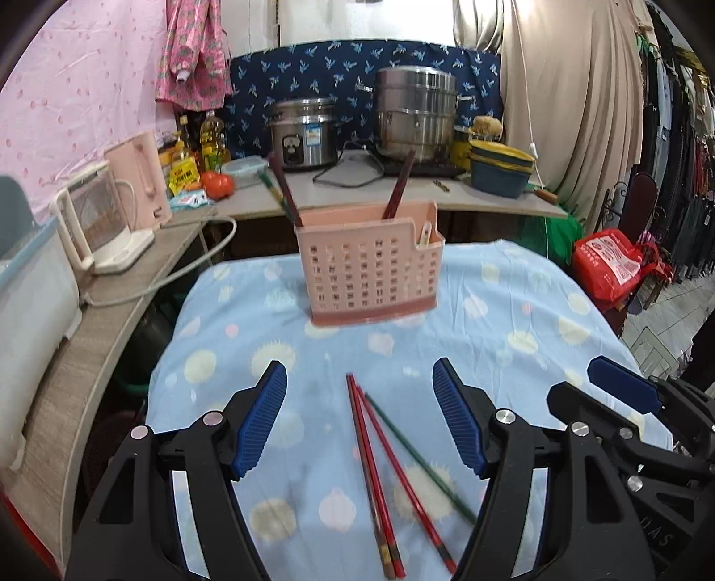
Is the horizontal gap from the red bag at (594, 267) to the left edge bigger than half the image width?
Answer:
Yes.
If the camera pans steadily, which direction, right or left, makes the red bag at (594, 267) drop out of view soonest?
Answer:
Left.
